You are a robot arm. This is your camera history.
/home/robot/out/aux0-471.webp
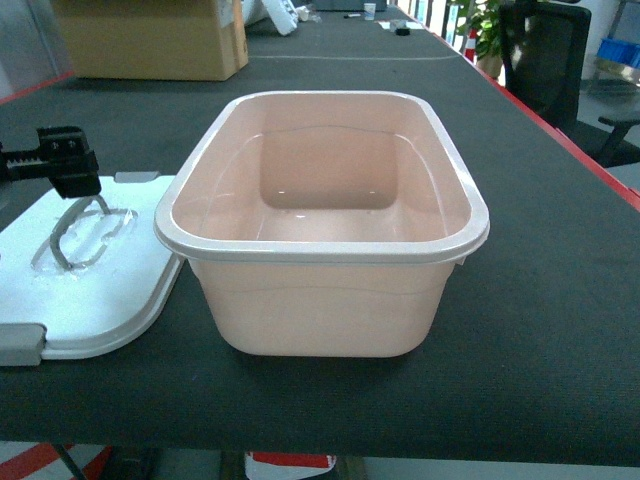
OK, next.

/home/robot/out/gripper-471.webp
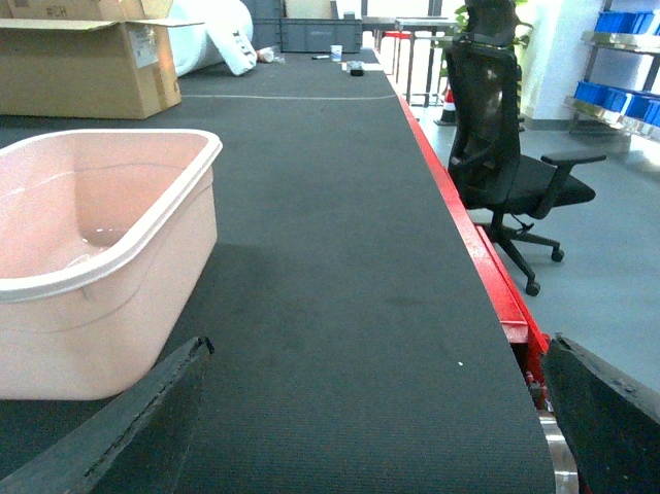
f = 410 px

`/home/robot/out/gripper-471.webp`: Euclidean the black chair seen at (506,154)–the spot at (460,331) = 142.1 cm.
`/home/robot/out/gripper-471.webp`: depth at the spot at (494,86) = 149.0 cm.
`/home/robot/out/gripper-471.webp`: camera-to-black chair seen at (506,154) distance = 164.4 cm.
